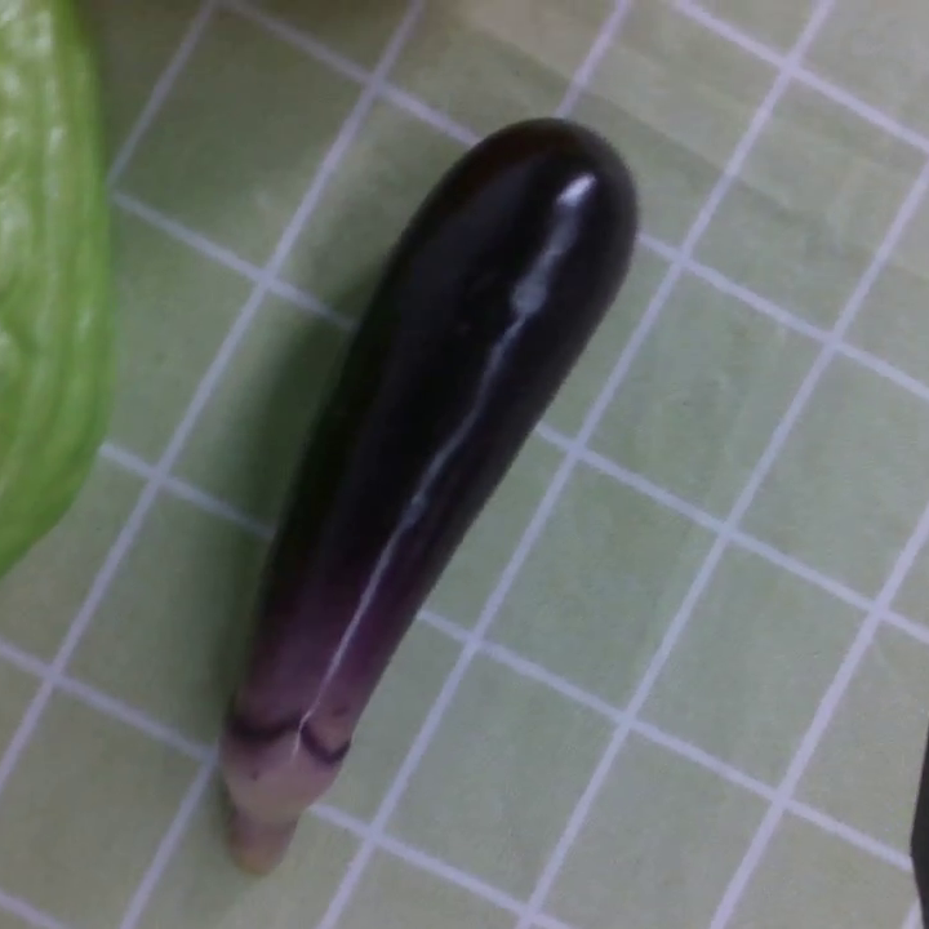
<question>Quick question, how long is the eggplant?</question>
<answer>I'd guess 146 mm.</answer>
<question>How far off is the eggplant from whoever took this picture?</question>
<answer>About 224 mm.</answer>
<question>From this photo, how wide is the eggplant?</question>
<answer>37 mm wide.</answer>
